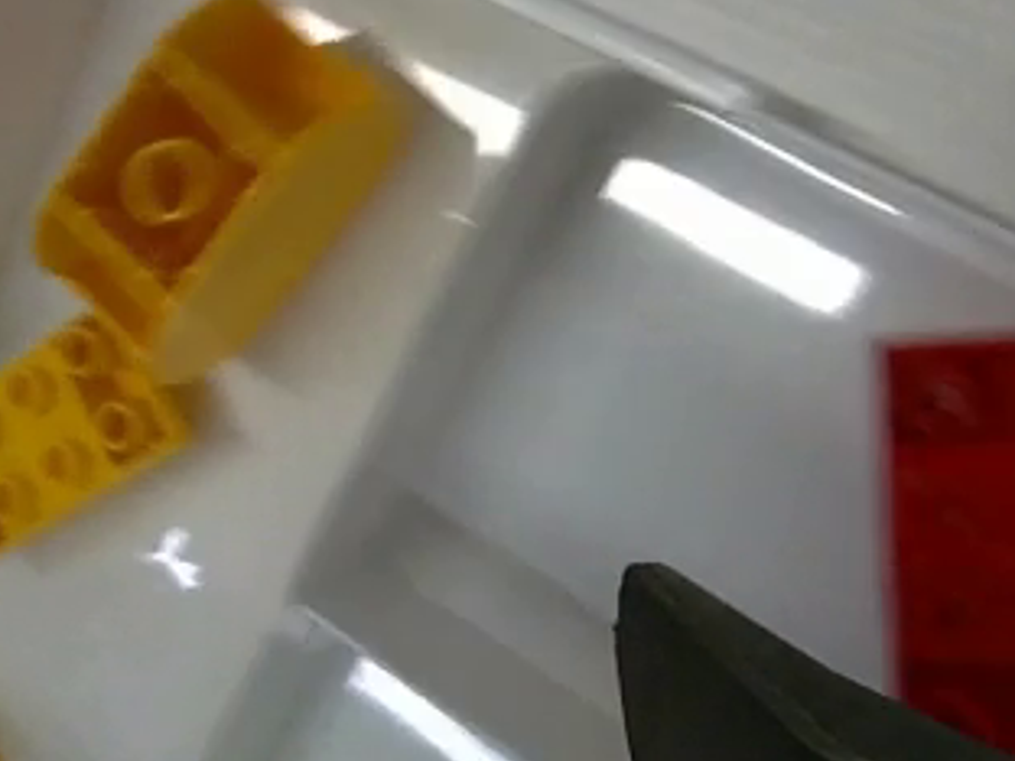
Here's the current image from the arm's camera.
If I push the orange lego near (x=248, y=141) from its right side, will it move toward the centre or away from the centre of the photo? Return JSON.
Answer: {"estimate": "away from the centre"}
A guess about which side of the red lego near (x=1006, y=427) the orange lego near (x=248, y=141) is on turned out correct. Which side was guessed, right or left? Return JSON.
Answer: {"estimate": "left"}
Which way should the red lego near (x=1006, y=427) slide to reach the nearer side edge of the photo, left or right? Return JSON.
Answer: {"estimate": "right"}
